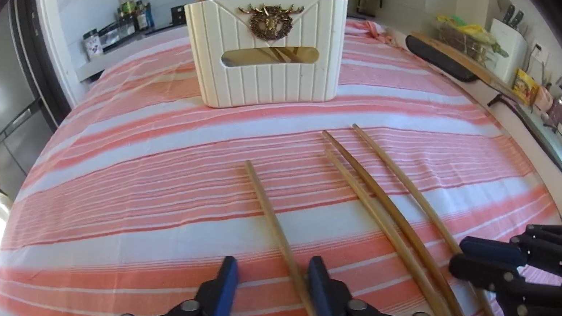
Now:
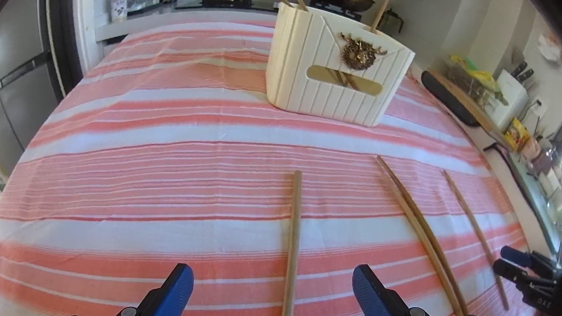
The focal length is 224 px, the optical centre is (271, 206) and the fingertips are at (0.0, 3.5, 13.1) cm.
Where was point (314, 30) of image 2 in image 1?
[210, 17]
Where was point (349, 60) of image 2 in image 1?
[261, 32]
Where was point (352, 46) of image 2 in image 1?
[258, 16]
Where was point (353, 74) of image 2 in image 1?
[275, 46]
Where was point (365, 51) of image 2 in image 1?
[274, 16]
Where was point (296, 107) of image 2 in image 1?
[228, 101]
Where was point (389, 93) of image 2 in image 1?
[330, 56]
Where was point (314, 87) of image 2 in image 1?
[236, 74]
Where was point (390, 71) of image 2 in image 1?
[319, 29]
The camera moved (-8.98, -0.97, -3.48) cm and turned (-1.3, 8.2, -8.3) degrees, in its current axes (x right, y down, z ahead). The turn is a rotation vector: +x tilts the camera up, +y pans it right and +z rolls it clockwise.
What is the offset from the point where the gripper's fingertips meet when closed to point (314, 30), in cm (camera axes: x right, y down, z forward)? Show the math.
Match in image 1: (210, 17)
Lens distortion: too large to triangulate
Depth by eye ≈ 16.4 cm
Right of the camera ≈ 4.1 cm
Down from the camera ≈ -17.0 cm
From the fingertips = (right, down, depth) − fingertips = (4.1, -17.0, 16.4) − (0.0, 3.5, 13.1) = (4.1, -20.5, 3.3) cm
Is that point where the fingertips would close? no
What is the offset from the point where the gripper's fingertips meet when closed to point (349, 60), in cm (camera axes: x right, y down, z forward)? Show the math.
Match in image 1: (261, 32)
Lens distortion: too large to triangulate
Depth by eye ≈ 18.8 cm
Right of the camera ≈ 8.2 cm
Down from the camera ≈ -15.3 cm
From the fingertips = (right, down, depth) − fingertips = (8.2, -15.3, 18.8) − (0.0, 3.5, 13.1) = (8.2, -18.8, 5.7) cm
Is that point where the fingertips would close? no
